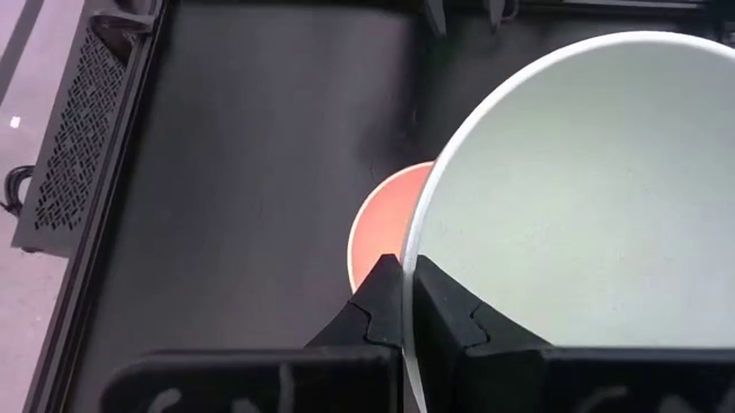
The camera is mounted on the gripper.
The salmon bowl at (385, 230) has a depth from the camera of 28.3 centimetres.
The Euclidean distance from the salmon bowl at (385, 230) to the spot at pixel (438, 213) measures 16.6 centimetres.
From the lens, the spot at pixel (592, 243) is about 14.2 centimetres away.
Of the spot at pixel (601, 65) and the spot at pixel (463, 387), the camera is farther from the spot at pixel (601, 65).
